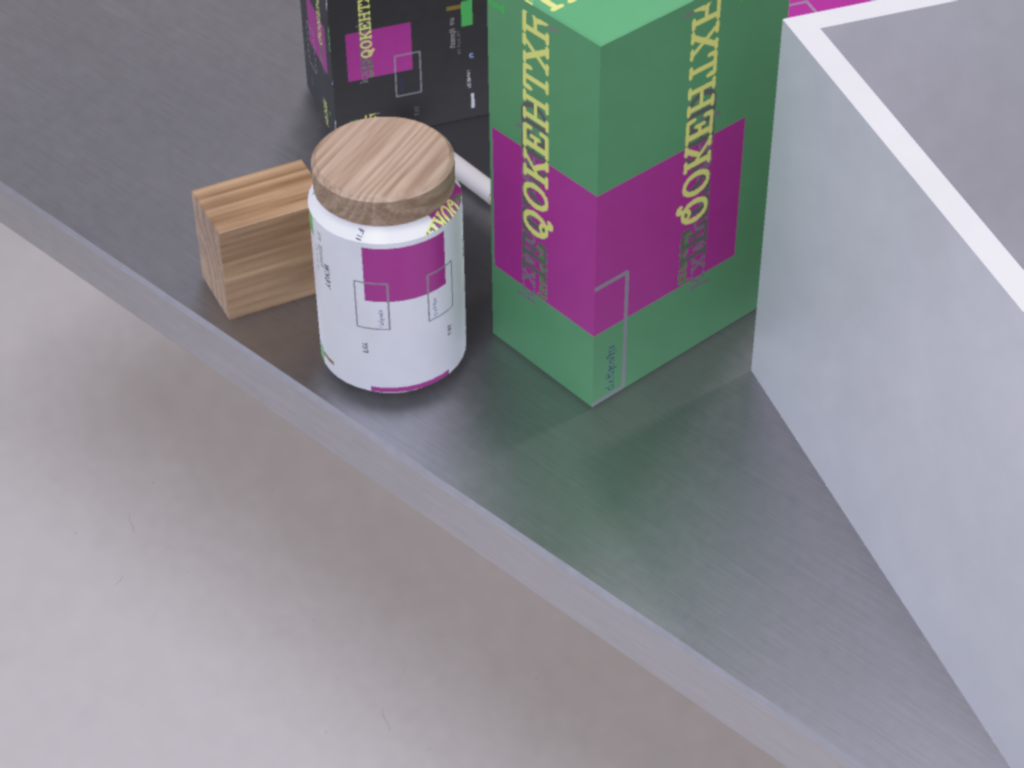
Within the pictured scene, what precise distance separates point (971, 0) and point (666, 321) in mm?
180

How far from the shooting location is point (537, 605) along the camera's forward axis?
163.0cm

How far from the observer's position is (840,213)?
763 millimetres

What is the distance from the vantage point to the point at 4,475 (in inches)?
68.54

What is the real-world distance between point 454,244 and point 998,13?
0.225 meters

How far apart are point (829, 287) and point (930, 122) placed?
0.083 metres

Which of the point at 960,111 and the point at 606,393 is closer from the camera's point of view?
the point at 960,111

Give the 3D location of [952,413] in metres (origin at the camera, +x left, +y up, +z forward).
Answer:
(-0.147, -0.010, 0.712)

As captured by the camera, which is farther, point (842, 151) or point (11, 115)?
point (11, 115)

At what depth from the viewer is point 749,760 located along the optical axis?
1518mm

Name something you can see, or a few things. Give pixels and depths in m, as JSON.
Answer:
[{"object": "block", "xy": [256, 238], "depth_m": 0.892}]

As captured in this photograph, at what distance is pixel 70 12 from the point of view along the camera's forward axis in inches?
43.20

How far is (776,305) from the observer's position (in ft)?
2.765

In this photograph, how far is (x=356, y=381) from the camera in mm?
869

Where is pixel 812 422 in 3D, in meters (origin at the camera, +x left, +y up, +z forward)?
(-0.118, -0.015, 0.834)

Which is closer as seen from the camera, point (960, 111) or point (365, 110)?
point (960, 111)

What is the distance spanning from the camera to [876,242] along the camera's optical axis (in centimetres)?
73.9

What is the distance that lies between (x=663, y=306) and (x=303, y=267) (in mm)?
159
